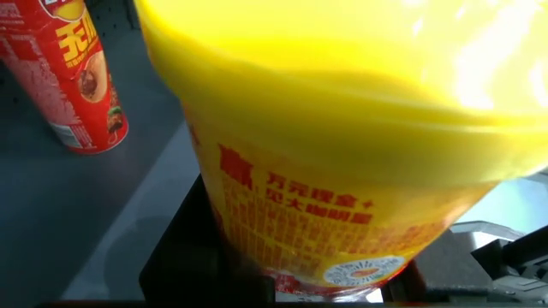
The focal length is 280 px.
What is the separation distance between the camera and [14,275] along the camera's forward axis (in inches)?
8.20

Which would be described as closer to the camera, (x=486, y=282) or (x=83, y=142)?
(x=486, y=282)

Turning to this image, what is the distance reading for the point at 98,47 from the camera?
24.5cm

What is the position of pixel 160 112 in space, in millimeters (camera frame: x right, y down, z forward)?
(-135, -54, 333)

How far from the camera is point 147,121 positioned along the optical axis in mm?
321

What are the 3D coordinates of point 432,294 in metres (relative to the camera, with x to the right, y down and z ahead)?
(0.039, 0.033, 0.067)

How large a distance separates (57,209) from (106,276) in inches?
3.19

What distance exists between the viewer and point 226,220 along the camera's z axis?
0.208 ft

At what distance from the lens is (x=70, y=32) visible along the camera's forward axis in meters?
0.21

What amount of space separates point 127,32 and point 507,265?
0.57 meters

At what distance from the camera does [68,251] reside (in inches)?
8.83

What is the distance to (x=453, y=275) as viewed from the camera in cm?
7.0

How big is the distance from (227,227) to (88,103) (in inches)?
9.62

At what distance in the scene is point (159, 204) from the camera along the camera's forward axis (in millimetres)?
261

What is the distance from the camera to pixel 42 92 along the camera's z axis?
0.22 meters

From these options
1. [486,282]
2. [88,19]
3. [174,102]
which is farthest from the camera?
[174,102]

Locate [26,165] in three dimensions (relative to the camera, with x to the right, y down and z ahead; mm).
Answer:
(-236, 7, 264)

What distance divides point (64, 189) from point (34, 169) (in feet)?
0.13

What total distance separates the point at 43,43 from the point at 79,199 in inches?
5.23

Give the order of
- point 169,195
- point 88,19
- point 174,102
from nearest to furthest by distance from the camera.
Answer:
point 88,19
point 169,195
point 174,102

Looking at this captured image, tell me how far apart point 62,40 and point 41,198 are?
0.14m

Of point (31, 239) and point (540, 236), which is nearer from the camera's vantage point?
point (31, 239)

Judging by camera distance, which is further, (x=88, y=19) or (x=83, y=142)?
(x=83, y=142)
